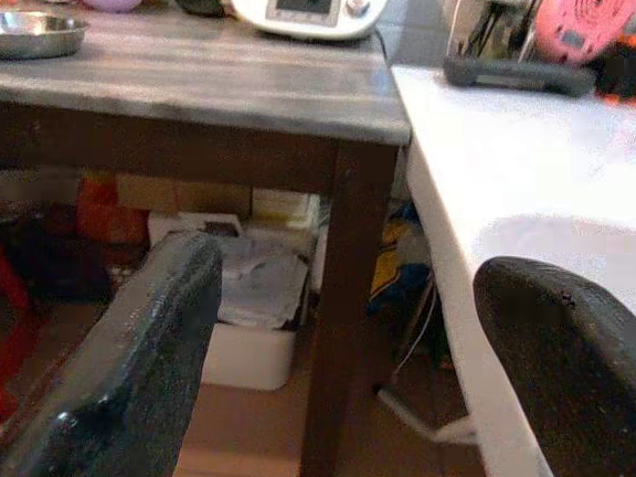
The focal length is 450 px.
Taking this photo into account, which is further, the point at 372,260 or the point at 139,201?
the point at 139,201

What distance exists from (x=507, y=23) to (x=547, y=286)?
842 mm

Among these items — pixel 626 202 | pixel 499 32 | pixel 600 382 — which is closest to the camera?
pixel 600 382

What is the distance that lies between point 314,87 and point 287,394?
2.376 feet

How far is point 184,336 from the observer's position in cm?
7.6

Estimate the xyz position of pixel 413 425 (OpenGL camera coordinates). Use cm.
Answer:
(18.6, -36.4, -87.1)

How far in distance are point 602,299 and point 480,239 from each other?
0.654 feet

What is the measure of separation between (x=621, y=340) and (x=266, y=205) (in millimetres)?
1012

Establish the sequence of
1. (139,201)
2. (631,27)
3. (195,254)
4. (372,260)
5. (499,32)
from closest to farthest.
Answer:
(195,254) < (372,260) < (631,27) < (499,32) < (139,201)

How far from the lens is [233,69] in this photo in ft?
1.802

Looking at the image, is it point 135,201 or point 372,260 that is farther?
point 135,201

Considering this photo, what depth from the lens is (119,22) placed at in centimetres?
77.3

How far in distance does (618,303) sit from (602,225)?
261mm

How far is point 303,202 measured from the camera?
3.488 feet

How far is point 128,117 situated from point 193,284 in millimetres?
409

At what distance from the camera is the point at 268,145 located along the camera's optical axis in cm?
44.6

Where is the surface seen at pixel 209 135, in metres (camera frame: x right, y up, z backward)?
(-0.107, 0.102, -0.443)

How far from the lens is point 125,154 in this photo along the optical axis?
46.6cm

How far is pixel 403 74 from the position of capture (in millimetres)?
655

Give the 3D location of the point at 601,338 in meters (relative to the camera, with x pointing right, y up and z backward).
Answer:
(0.042, -0.015, -0.066)

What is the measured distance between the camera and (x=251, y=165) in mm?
467

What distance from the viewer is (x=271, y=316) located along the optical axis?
869mm
